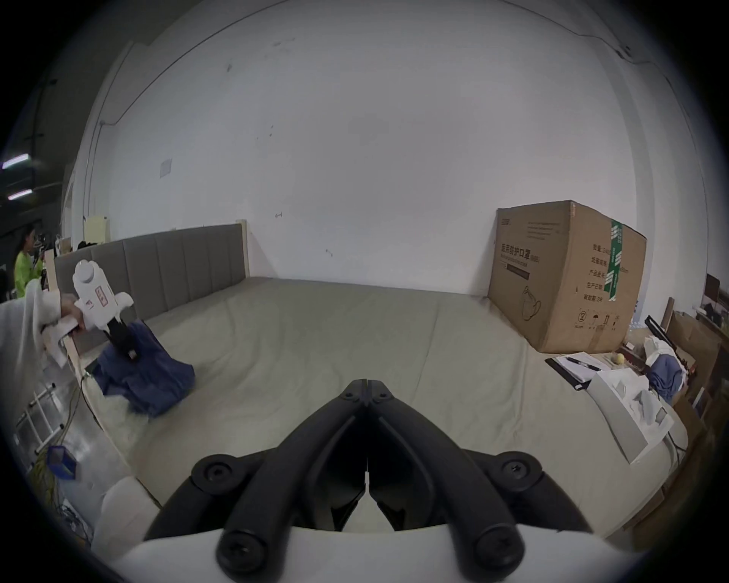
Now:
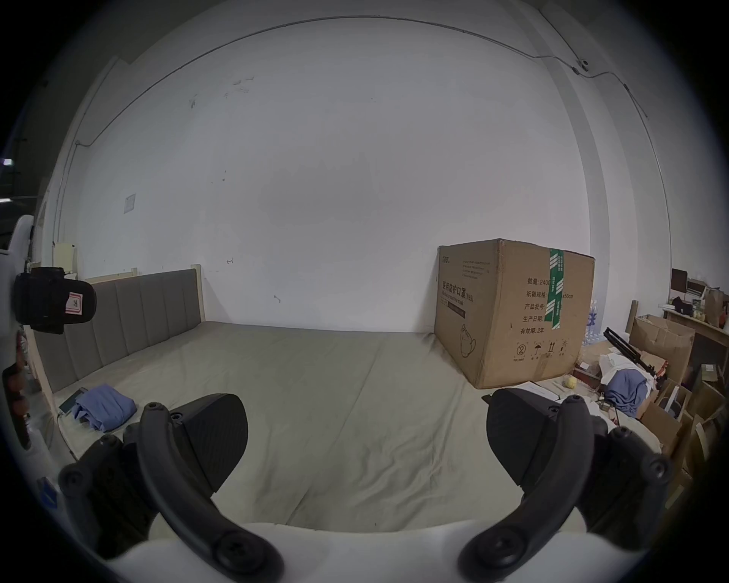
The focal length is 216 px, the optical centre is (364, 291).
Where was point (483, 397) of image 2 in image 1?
[546, 361]
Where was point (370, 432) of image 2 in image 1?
[448, 386]
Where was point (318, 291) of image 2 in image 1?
[373, 246]
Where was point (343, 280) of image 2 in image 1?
[400, 236]
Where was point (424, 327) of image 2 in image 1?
[478, 291]
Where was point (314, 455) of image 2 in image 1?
hidden
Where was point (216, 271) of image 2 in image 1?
[263, 226]
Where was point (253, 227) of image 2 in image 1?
[304, 180]
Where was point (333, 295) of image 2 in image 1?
[389, 251]
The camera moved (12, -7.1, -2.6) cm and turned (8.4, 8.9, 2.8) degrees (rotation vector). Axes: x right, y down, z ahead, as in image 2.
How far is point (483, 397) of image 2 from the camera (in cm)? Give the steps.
Match in image 1: (546, 361)
Lens distortion: too large to triangulate
Depth by eye ≈ 56.4 cm
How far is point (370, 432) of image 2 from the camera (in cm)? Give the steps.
Match in image 1: (448, 386)
Lens distortion: too large to triangulate
Depth by eye ≈ 45.0 cm
